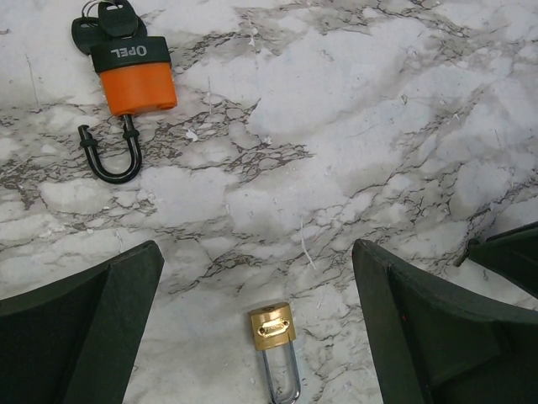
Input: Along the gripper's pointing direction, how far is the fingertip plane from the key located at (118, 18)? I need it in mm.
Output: Something like 140 mm.
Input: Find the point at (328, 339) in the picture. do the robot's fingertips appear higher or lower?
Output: In the picture, the robot's fingertips appear higher than the point at (328, 339).
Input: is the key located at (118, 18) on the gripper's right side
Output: no
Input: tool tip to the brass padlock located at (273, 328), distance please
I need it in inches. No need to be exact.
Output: That's about 4 in.
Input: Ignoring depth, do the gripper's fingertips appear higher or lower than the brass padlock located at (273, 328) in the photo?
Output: The gripper's fingertips are higher in the photo.
